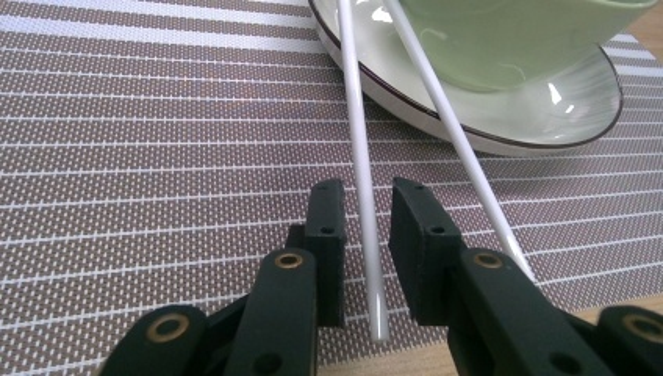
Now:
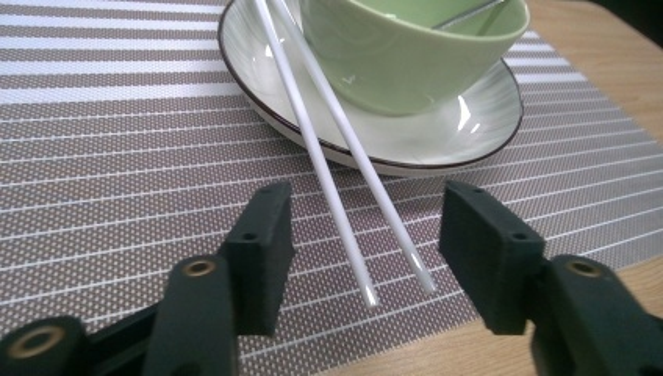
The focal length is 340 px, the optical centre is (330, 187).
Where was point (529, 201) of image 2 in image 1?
[615, 197]
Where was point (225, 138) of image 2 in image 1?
[301, 96]
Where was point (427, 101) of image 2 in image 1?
[522, 76]
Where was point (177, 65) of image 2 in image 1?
[251, 16]
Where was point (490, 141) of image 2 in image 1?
[583, 128]
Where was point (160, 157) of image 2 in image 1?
[236, 108]
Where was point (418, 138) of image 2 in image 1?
[501, 117]
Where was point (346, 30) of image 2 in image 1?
out of view
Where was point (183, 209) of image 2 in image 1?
[260, 163]
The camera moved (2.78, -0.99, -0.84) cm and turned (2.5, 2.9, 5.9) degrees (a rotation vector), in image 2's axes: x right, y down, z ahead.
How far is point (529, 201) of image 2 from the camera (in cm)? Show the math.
In image 1: (615, 197)
Lens distortion: small
Corrected for the turn = (615, 197) rotated by (-2.5, -2.9, -5.9) degrees = (587, 184)
Shift in x = 587 - 529 = 58 px
Pixels from centre = 587 - 330 = 257 px
Depth = (focal length · move right - pixels from centre · move ahead) / shift = (340 · 2.78 - 257 · (-0.84)) / 58 = (945.2 - (-215.88)) / 58 = 1161.08 / 58 = 20.0 cm
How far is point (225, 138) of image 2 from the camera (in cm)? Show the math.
In image 1: (301, 96)
Lens distortion: small
Corrected for the turn = (301, 96) rotated by (-2.5, -2.9, -5.9) degrees = (276, 116)
Shift in x = 276 - 225 = 51 px
Pixels from centre = 276 - 330 = -54 px
Depth = (focal length · move right - pixels from centre · move ahead) / shift = (340 · 2.78 - (-54) · (-0.84)) / 51 = (945.2 - 45.36) / 51 = 899.84 / 51 = 17.6 cm
